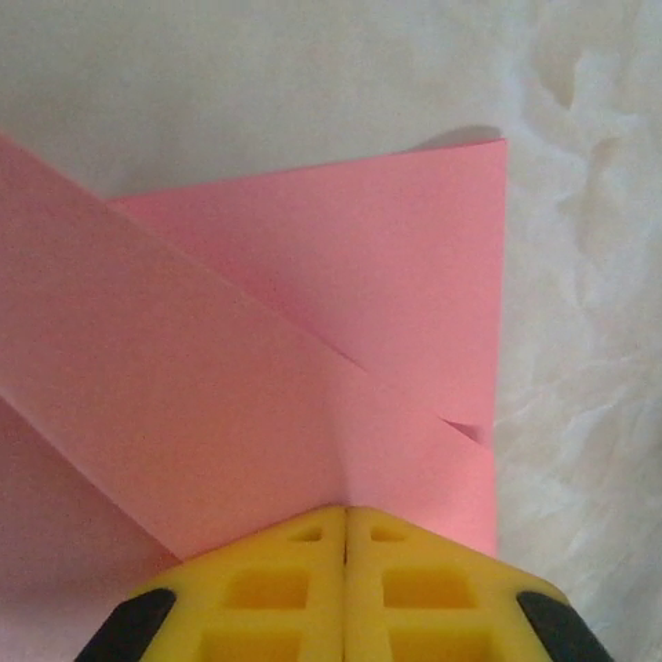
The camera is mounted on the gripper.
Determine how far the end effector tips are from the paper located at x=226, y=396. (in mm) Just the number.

37

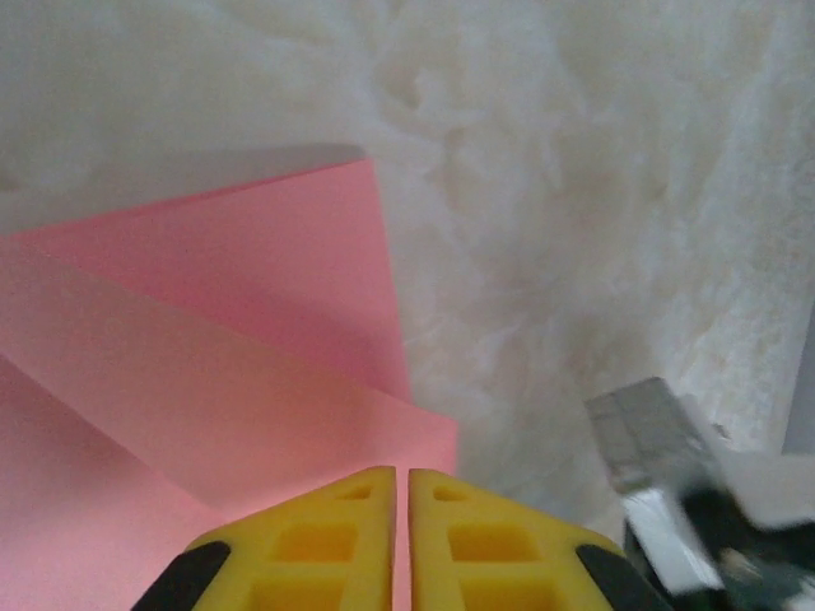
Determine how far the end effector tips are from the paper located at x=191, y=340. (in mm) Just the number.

51

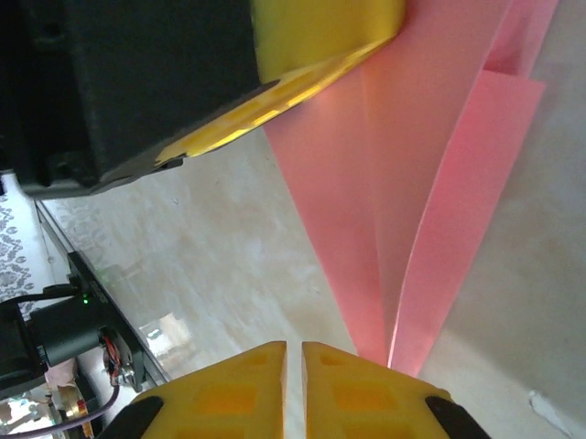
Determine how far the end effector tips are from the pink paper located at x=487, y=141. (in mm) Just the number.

69

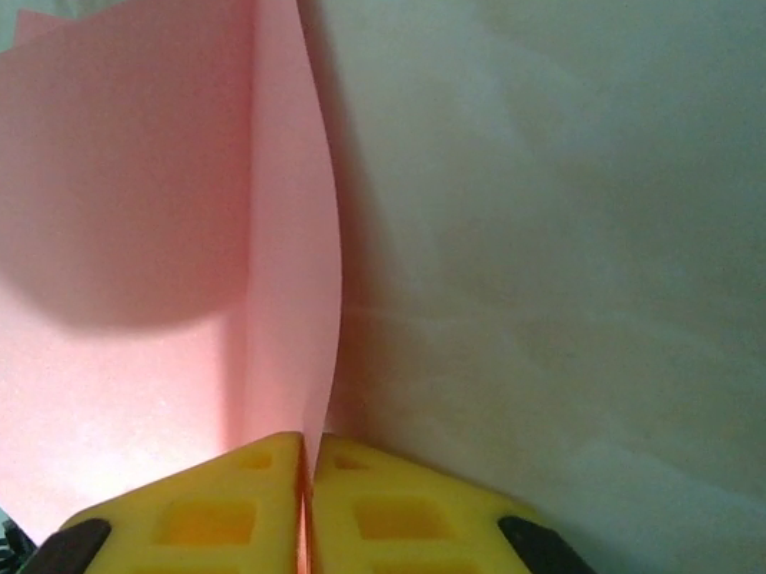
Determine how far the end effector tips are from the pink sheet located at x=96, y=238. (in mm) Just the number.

59

